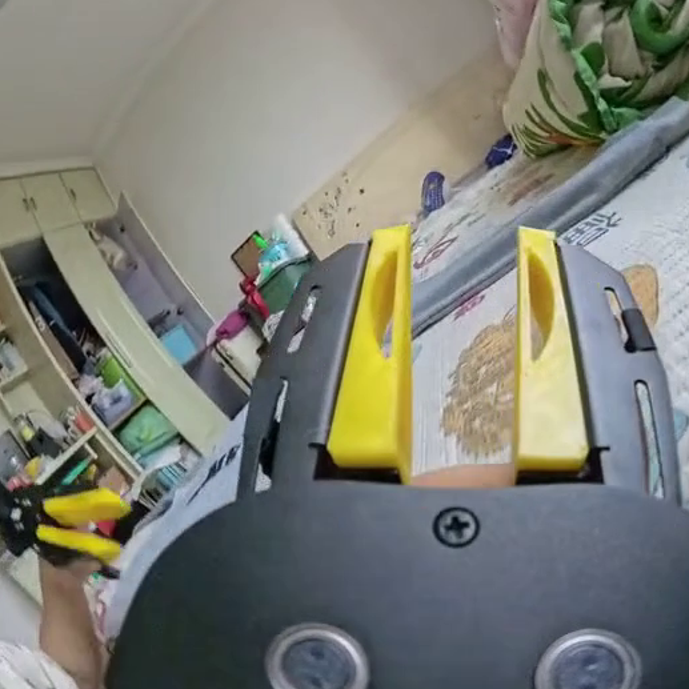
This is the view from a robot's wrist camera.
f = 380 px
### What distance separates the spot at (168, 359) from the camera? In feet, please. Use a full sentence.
From where the picture was taken, the spot at (168, 359) is about 14.7 ft away.

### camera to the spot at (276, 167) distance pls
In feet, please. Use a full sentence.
The z-distance from the camera to the spot at (276, 167) is 12.1 ft.

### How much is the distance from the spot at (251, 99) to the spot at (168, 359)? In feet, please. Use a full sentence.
The spot at (168, 359) lies at a distance from the spot at (251, 99) of about 10.0 ft.

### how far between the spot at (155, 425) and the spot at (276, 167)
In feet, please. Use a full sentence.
The distance from the spot at (155, 425) to the spot at (276, 167) is 10.0 ft.

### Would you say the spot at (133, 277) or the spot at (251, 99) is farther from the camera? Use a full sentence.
Between the spot at (251, 99) and the spot at (133, 277), the one that lies farther from the camera is the spot at (133, 277).

